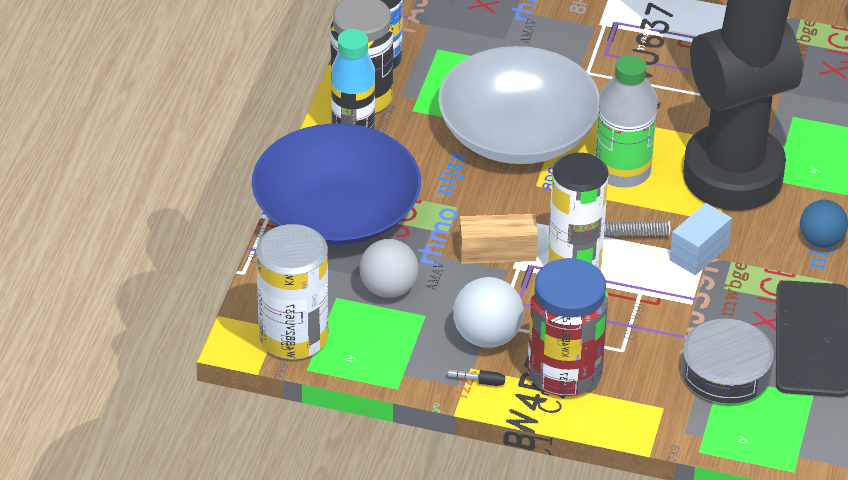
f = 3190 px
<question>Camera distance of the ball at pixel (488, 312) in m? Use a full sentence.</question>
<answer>The ball at pixel (488, 312) has a depth from the camera of 2.98 m.</answer>
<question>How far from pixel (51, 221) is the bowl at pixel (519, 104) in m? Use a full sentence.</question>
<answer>The distance of the bowl at pixel (519, 104) from pixel (51, 221) is about 1.27 m.</answer>
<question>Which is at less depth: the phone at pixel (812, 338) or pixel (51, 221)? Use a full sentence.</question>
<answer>Checking the phone at pixel (812, 338) against pixel (51, 221), the one with less depth is the phone at pixel (812, 338).</answer>
